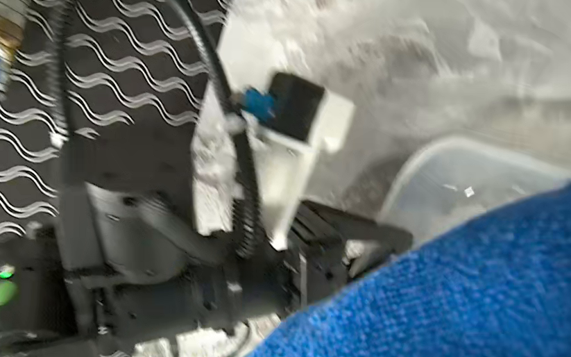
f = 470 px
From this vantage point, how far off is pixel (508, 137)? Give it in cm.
Maybe 33.6 centimetres.
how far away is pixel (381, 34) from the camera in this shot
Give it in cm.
Its depth is about 46.4 centimetres.
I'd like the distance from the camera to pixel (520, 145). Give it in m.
I'd estimate 0.327 metres.
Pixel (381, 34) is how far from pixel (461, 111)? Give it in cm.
approx 12.8 centimetres
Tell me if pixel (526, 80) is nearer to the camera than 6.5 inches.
no
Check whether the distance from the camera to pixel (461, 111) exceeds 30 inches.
no
